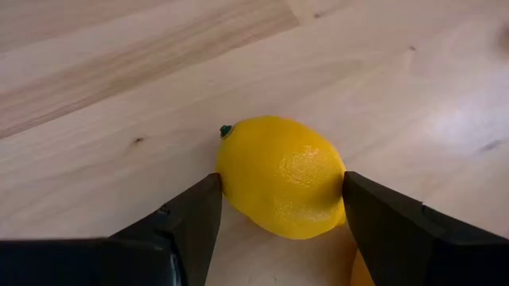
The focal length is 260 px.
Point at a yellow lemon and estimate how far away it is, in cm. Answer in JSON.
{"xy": [281, 176], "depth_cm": 9.6}
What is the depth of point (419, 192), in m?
0.16
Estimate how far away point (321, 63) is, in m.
0.17
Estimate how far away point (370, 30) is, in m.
0.19
